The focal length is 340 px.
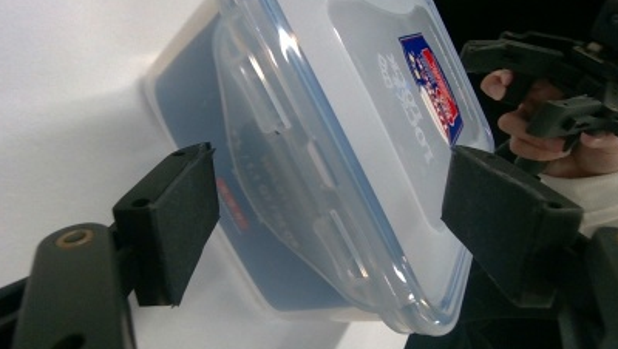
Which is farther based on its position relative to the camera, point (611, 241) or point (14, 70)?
point (14, 70)

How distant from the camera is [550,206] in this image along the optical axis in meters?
0.070

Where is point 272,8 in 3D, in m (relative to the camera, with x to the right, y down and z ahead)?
(-0.008, -0.039, 0.078)

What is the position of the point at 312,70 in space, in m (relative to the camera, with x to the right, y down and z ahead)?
(0.001, -0.026, 0.083)

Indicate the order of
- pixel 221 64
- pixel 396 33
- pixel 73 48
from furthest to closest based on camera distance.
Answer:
pixel 396 33 > pixel 73 48 > pixel 221 64

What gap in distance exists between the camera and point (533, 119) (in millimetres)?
203

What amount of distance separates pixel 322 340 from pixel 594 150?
0.937 feet

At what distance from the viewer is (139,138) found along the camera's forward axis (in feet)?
0.380

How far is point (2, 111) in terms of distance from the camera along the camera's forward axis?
8.9 centimetres

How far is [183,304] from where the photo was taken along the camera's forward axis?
108 mm

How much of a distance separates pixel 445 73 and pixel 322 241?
0.431 ft

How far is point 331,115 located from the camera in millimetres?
81

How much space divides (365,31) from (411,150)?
0.044 metres

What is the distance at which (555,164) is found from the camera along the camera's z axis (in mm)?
314

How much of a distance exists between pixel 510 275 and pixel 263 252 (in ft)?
0.245

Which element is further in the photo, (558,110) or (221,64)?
(558,110)

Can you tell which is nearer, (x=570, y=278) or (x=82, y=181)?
(x=570, y=278)

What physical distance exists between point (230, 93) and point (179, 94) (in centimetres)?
3.1

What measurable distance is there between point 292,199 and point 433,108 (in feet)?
0.272

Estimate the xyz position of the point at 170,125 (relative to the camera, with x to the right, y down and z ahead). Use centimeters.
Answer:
(-5.0, -1.8, 12.1)

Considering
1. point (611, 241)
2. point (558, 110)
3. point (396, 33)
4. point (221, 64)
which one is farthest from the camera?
point (558, 110)

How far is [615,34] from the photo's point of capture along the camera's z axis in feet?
0.771

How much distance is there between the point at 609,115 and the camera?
0.707 feet
